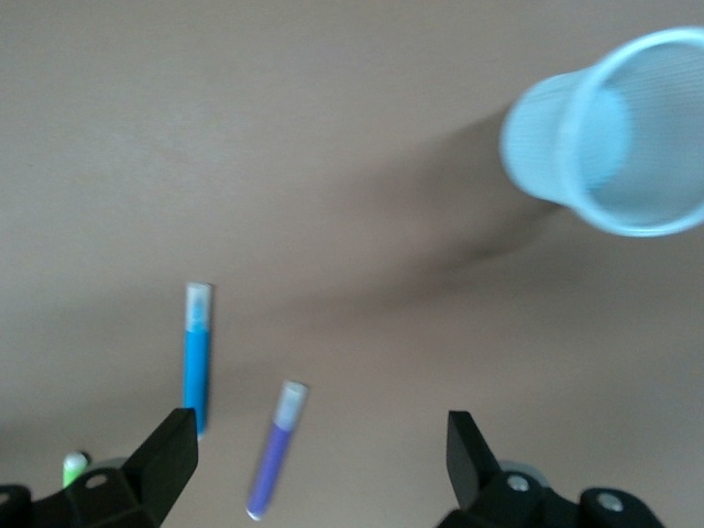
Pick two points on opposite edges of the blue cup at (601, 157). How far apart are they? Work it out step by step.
Actual span: about 7.5 cm
Opposite edges: (601, 59), (601, 229)
Span in the image = 229 - 59 = 170 px
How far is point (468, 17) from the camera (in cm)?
26.3
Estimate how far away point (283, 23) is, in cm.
26.6
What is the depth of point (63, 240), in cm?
30.6
